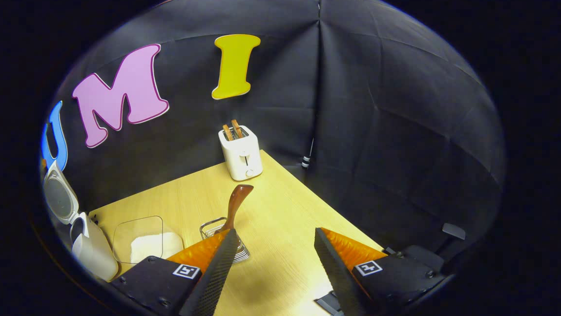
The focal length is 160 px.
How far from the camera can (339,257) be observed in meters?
0.083

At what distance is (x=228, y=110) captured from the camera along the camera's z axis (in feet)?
1.906

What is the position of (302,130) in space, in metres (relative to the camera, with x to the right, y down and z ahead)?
(0.110, -0.154, 0.762)

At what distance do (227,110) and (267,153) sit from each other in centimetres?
32.4

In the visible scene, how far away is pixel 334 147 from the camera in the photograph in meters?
0.682

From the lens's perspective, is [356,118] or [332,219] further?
[356,118]

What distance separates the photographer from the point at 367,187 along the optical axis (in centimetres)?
61.6

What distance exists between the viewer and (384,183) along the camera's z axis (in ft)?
1.798

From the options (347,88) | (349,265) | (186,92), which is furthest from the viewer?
(347,88)

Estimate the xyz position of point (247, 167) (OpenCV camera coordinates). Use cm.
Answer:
(-11.7, 3.7, 55.3)

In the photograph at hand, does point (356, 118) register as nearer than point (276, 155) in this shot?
Yes

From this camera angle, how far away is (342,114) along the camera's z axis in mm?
594

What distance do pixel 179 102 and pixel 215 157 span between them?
336 mm

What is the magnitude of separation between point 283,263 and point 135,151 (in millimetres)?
629

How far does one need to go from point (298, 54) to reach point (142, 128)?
0.663 metres

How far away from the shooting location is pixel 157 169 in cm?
50.4

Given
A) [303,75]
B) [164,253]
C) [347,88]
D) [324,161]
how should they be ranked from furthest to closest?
1. [324,161]
2. [303,75]
3. [347,88]
4. [164,253]

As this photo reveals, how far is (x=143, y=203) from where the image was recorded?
437mm

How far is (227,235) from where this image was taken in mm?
121

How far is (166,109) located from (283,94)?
18.39 inches

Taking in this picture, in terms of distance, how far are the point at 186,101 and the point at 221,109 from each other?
0.151 metres

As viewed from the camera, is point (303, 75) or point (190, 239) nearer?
point (190, 239)

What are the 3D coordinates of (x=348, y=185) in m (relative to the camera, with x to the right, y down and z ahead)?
(0.326, 0.143, 0.690)
